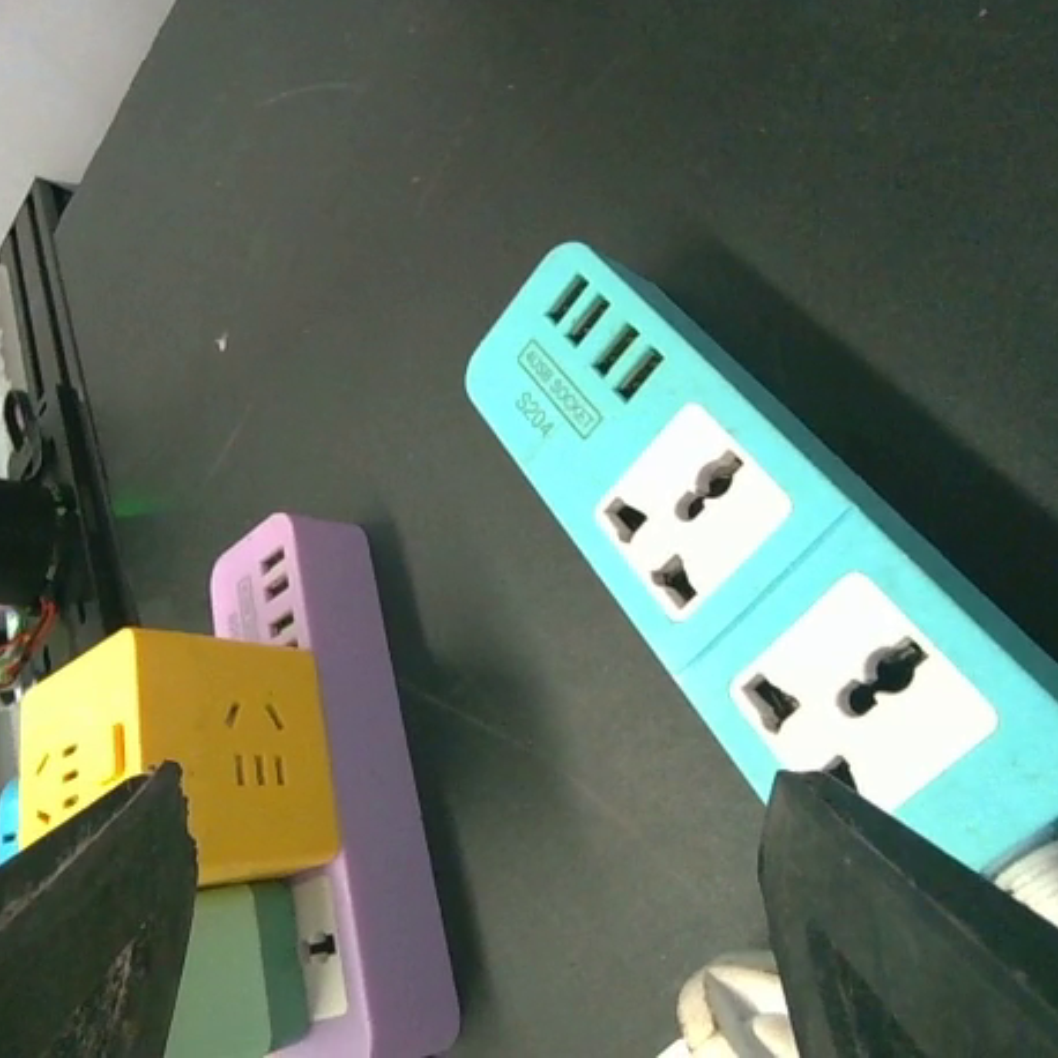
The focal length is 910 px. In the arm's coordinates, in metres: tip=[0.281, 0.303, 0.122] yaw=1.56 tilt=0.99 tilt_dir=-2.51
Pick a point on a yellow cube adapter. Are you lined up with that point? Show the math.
Yellow cube adapter: pixel (213, 705)
Spot straight below the gripper: (873, 795)
Error right in the image ≈ -0.136 m
Error up in the image ≈ 0.020 m
Image right, in the arm's axes = (cos(yaw), sin(yaw)) = (cos(1.56), sin(1.56)) = (0.011, 1.000)
Image up, in the arm's axes = (-sin(yaw), cos(yaw)) = (-1.000, 0.011)
Move = error right × image right + error up × image up = -0.136 × (0.011, 1.000) + 0.020 × (-1.000, 0.011) = (-0.021, -0.136) m
Target = tip + move = (0.281, 0.303) + (-0.021, -0.136) = (0.260, 0.167) m
Length of the move = √((-0.021)² + (-0.136)²) = 0.138 m
Lined up (within 0.02 m)? 0.138 ≥ 0.02, so no
